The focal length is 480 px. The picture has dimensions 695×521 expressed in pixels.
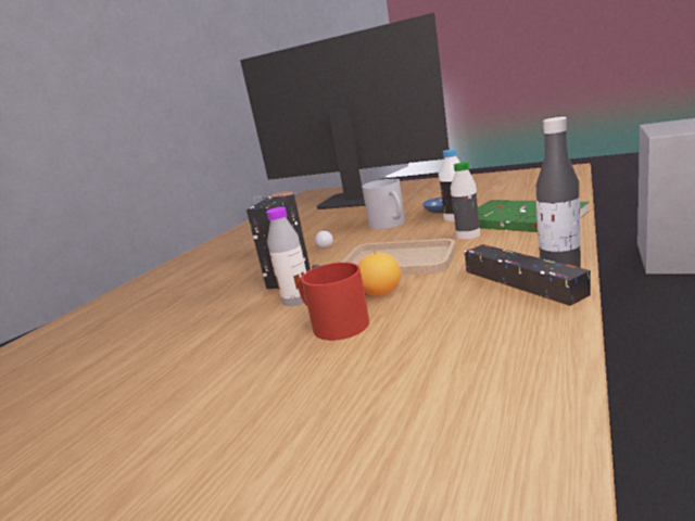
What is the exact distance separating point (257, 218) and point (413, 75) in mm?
702

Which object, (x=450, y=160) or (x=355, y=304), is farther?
(x=450, y=160)

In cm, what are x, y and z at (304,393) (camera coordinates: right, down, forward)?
(-5.0, 15.6, 56.7)

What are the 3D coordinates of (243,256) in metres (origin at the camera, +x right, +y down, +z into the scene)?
(-0.246, -0.009, 1.147)

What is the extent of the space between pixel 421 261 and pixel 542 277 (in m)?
0.263

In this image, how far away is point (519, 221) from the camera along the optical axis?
959 mm

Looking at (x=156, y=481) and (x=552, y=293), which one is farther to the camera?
(x=552, y=293)

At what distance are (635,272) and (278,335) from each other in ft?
6.913

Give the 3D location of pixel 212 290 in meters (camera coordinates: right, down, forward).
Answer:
(-0.269, 0.060, 0.963)

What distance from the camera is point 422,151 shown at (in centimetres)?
137.3

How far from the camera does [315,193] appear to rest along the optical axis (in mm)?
1738

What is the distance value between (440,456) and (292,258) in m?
0.434

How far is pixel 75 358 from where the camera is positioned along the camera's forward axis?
2.537 ft

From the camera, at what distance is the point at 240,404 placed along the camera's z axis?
569mm

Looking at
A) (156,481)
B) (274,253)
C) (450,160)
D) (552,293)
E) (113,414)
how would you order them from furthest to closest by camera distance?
(450,160)
(274,253)
(552,293)
(113,414)
(156,481)

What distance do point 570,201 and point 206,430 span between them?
0.577 meters

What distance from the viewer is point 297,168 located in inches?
60.83

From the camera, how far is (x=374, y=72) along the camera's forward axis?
4.404 feet

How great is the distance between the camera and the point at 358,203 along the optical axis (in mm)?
1420

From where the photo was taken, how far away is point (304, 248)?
953 millimetres

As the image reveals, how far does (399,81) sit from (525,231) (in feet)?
1.991

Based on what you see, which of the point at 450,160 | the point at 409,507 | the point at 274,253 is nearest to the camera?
the point at 409,507

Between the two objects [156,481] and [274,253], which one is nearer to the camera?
[156,481]
